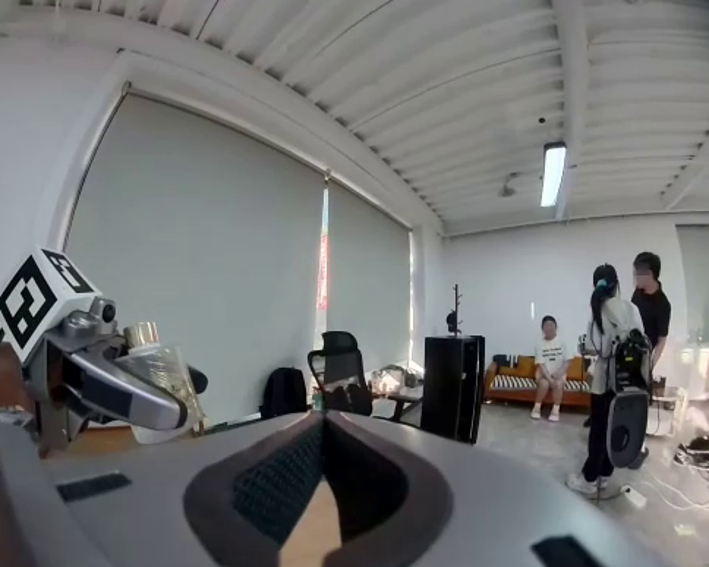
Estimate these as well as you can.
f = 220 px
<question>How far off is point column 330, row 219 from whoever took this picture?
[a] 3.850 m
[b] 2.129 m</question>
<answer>[b] 2.129 m</answer>
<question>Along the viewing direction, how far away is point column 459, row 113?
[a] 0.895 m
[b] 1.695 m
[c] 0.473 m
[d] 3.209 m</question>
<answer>[b] 1.695 m</answer>
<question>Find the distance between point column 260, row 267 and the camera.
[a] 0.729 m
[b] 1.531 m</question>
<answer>[b] 1.531 m</answer>
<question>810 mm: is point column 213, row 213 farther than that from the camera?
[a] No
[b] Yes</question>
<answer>[b] Yes</answer>
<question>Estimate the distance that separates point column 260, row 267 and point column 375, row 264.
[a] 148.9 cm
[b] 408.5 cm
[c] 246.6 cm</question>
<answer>[a] 148.9 cm</answer>
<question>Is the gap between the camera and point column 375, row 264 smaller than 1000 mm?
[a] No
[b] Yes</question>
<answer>[a] No</answer>
